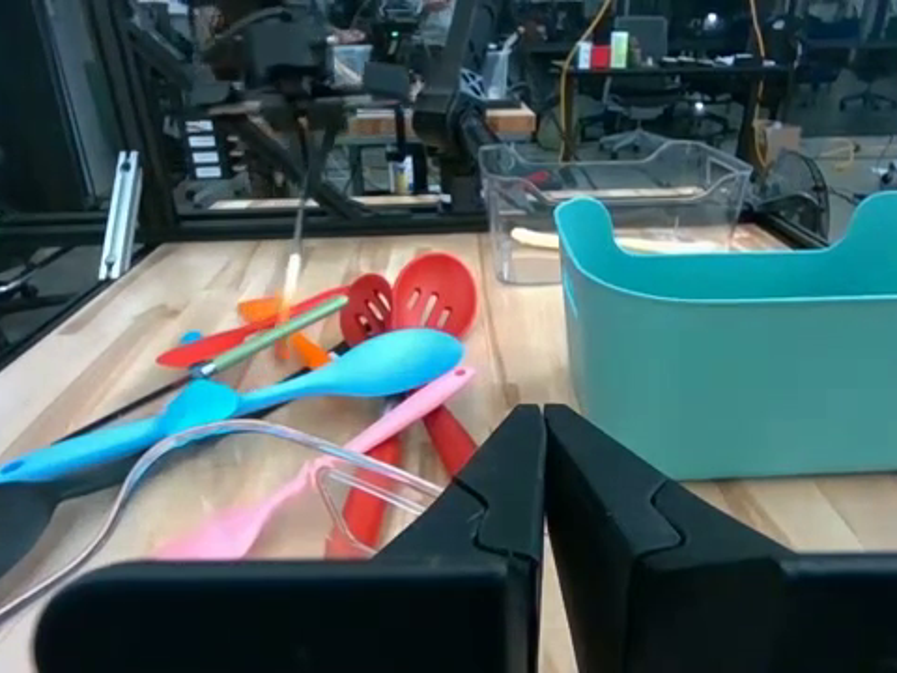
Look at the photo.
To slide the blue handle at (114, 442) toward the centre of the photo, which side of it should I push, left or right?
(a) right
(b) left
(b)
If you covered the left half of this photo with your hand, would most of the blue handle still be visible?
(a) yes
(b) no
(b)
